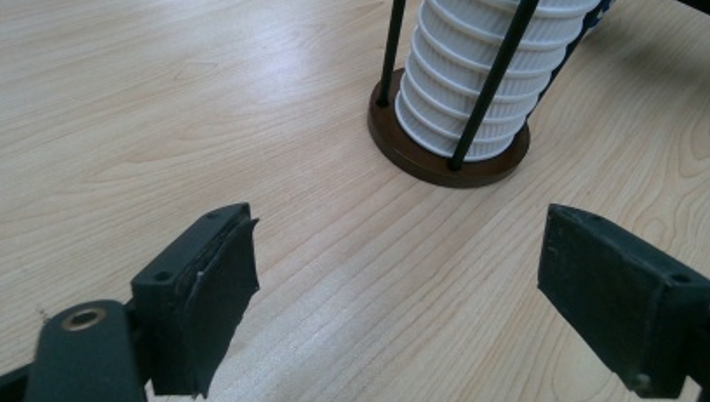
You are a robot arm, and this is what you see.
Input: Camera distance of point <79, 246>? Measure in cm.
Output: That's 17.4 cm.
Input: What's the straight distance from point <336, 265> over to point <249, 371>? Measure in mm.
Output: Estimated: 61 mm.
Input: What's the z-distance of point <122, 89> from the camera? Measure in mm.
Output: Approximately 238 mm.
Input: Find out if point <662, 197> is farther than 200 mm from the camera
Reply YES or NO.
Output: YES.
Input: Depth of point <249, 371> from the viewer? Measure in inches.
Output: About 6.0 in from the camera.
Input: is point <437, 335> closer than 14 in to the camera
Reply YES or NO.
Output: YES.
